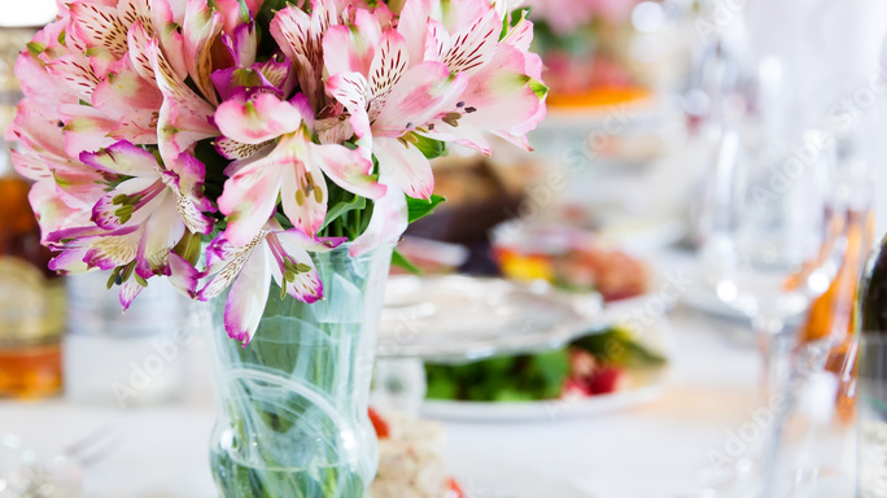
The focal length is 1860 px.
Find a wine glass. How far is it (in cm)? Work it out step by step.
Pixel: (770, 234)
Endpoints: (770, 127), (770, 407)
Size in the image = 407 - 127 = 280 px
Actual size ≈ 16.5 cm
Distance = focal length × actual size / size in the image = 1860 × 16.5 / 280 = 109.6 cm
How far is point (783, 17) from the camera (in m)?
1.31
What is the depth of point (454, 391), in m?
1.15
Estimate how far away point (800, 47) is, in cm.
125.6
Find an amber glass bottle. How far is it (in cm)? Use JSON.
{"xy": [7, 261], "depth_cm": 116.6}
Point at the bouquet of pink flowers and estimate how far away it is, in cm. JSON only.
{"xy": [266, 96], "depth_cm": 67.7}
